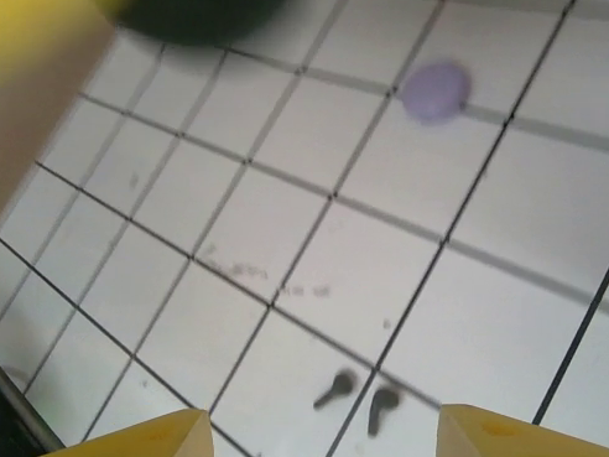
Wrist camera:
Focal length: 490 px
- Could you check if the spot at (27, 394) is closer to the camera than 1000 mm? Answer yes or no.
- yes
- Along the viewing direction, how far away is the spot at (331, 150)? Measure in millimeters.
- Looks like 413 mm.
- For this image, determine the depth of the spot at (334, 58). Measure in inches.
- The depth is 17.7 in.
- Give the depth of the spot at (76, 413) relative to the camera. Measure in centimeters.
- I'd estimate 43.2 cm.
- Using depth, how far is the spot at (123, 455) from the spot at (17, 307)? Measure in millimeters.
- About 537 mm, straight-line.
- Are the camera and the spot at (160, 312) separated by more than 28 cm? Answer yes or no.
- yes
